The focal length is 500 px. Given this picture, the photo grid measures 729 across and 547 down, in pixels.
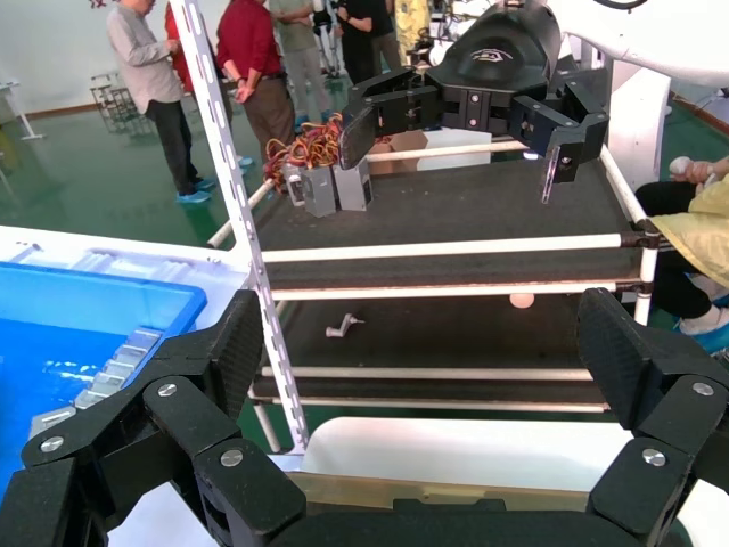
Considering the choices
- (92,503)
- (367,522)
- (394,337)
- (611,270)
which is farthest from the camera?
(394,337)

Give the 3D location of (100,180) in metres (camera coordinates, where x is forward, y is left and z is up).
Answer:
(4.589, 2.373, 0.837)

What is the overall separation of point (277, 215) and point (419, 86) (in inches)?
49.52

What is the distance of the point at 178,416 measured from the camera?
0.322 ft

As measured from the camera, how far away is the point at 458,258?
3.790 feet

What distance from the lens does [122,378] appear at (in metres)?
0.481

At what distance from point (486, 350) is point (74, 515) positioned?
144.0 cm

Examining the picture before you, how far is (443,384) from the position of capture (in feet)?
4.437

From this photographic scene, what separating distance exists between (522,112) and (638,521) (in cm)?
26.2

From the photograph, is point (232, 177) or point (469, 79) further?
point (232, 177)

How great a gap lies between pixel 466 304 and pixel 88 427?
63.25 inches

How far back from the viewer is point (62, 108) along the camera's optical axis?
231.80 inches

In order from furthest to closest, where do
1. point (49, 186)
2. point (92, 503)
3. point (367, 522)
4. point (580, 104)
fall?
point (49, 186)
point (580, 104)
point (92, 503)
point (367, 522)

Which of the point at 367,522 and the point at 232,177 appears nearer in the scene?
the point at 367,522

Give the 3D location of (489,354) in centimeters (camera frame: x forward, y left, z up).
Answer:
(143.1, -36.7, -23.9)

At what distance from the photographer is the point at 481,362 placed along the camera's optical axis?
55.39 inches

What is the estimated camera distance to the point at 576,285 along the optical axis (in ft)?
3.564

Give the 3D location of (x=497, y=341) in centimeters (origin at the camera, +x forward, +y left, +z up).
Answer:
(148.5, -40.5, -20.6)

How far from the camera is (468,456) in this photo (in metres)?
0.698

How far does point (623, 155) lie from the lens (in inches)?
77.82

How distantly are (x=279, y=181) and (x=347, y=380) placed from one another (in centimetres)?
65.8

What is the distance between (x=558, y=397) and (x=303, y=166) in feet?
3.149

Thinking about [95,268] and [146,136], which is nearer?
[95,268]
